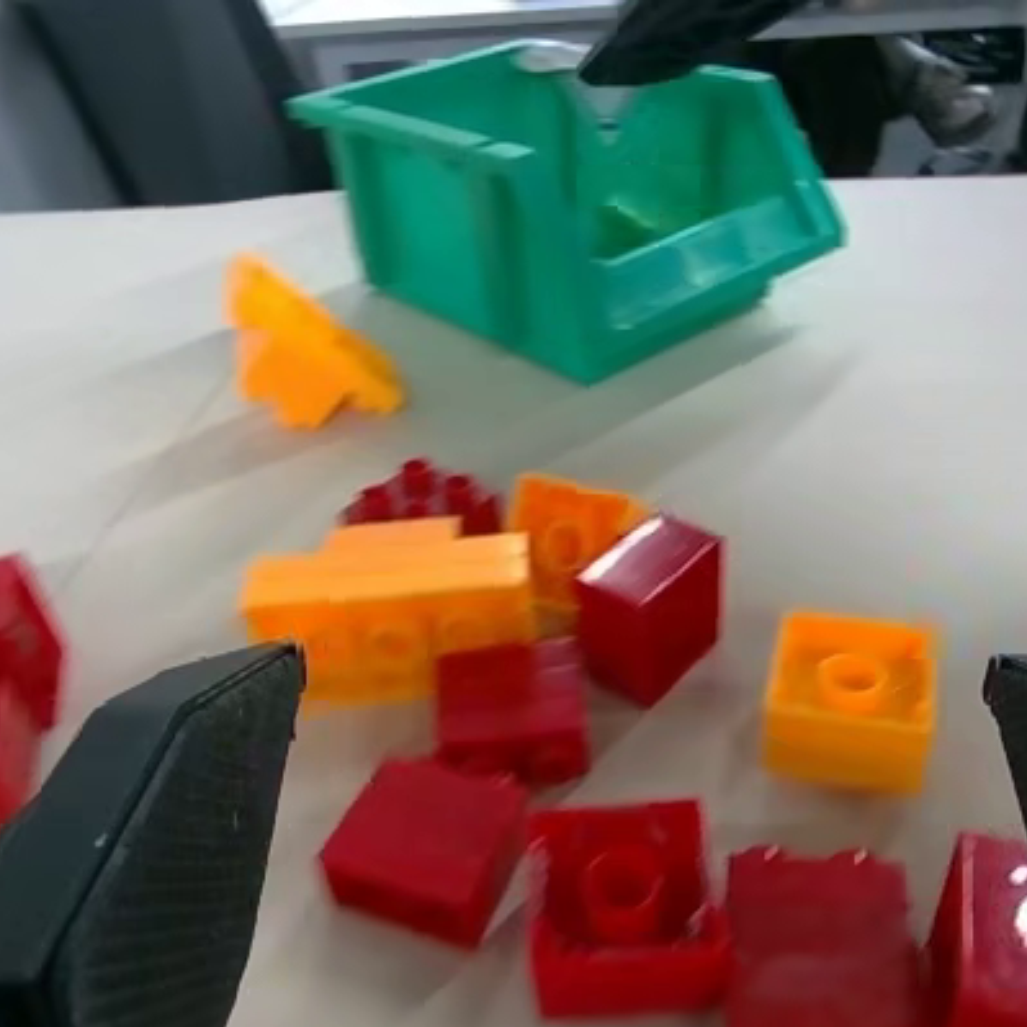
(1) Can you tell how far the orange-yellow brick @ (x=853, y=680) is from the camera?
A) 346 millimetres
B) 225 millimetres
C) 147 millimetres
Solution: B)
(2) Could you tell me whether the orange-yellow brick @ (x=853, y=680) would fit into a gap 80 millimetres wide?
A) No
B) Yes
Solution: B)
(3) the depth at the teal bin @ (x=585, y=243)?
A) 365 millimetres
B) 571 millimetres
Solution: A)
